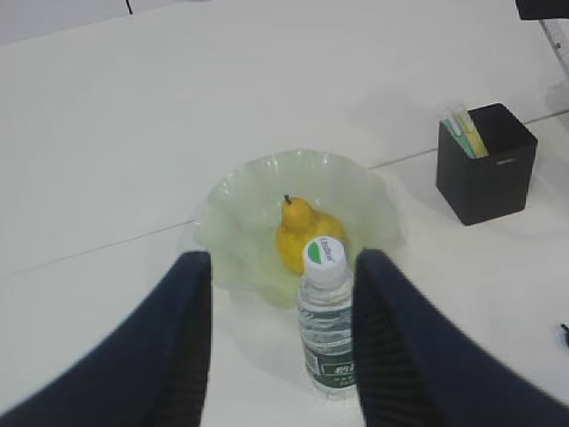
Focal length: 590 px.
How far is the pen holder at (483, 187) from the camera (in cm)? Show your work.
Actual size ≈ 11.8 cm
Edges: (436, 177), (535, 149)
Size in the image = √((535 − 436)² + (177 − 149)²) = 103 px
Depth = focal length × actual size / size in the image = 590 × 11.8 / 103 = 67.6 cm
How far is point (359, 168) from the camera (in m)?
0.68
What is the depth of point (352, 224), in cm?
66.9
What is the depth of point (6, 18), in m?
1.12
